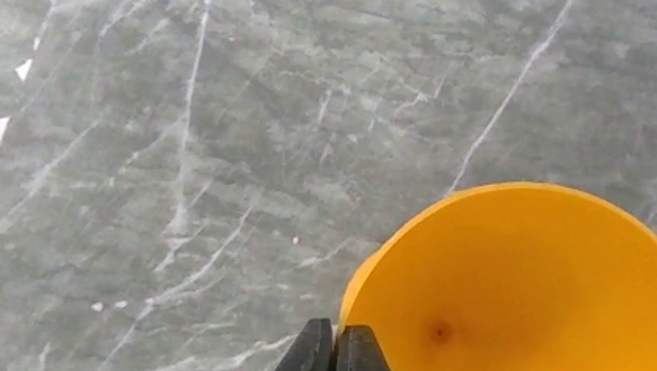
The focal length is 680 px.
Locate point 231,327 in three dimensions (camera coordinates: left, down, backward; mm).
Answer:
(46, 68, -322)

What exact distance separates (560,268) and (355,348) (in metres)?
0.059

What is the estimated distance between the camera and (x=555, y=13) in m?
0.356

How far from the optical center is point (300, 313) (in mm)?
325

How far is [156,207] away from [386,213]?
0.111 metres

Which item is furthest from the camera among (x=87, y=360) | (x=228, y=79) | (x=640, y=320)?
(x=228, y=79)

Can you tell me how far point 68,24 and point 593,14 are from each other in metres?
0.263

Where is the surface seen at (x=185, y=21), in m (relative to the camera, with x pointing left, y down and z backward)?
(0.069, -0.079, -0.344)

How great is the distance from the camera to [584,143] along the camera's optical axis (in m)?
0.346

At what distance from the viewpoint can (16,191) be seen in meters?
0.327

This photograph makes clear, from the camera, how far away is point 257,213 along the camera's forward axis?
1.088 ft

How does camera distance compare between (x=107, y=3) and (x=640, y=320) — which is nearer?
(x=640, y=320)

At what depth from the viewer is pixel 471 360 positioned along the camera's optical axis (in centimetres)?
16.7

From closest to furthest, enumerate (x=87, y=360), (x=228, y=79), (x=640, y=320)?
(x=640, y=320), (x=87, y=360), (x=228, y=79)

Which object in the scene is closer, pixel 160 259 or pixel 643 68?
pixel 160 259

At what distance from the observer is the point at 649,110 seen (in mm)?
351

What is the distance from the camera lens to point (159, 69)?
1.114 ft

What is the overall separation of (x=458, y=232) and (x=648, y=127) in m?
0.248

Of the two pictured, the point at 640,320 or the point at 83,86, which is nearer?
the point at 640,320

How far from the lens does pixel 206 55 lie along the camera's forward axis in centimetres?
34.2

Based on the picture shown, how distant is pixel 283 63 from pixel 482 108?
0.335 ft

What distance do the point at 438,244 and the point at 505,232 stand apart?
15 millimetres

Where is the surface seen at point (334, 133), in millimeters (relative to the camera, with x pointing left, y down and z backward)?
(-3, -25, -340)
